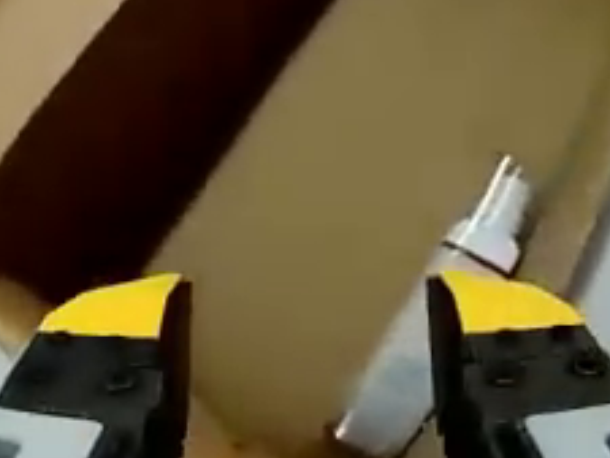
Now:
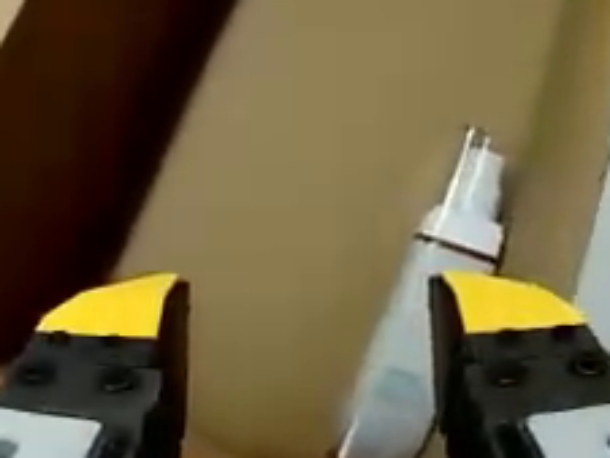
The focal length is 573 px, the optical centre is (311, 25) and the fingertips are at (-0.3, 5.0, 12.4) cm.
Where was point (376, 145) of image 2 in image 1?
[421, 161]
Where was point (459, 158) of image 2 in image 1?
[492, 180]
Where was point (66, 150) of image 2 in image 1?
[145, 123]
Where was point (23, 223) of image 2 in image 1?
[94, 178]
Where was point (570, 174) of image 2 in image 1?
[588, 206]
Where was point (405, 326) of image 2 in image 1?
[416, 322]
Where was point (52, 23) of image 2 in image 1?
[146, 20]
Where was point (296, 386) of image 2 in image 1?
[310, 367]
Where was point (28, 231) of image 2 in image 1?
[96, 187]
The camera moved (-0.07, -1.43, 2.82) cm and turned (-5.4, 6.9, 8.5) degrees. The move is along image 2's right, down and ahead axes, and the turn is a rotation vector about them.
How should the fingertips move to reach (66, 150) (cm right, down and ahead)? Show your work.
Same point in image 1: (145, 123)
Lens distortion: too large to triangulate
Estimated depth ≈ 17.5 cm
Right of the camera ≈ -8.2 cm
Down from the camera ≈ 4.2 cm
From the fingertips = (right, down, depth) − fingertips = (-8.2, 4.2, 17.5) − (-0.3, 5.0, 12.4) = (-7.9, -0.8, 5.1) cm
Between the fingers? no
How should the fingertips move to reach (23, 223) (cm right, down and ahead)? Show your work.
Same point in image 1: (94, 178)
Lens distortion: too large to triangulate
Estimated depth ≈ 15.8 cm
Right of the camera ≈ -9.2 cm
Down from the camera ≈ 6.3 cm
From the fingertips = (right, down, depth) − fingertips = (-9.2, 6.3, 15.8) − (-0.3, 5.0, 12.4) = (-8.9, 1.3, 3.4) cm
Between the fingers? no
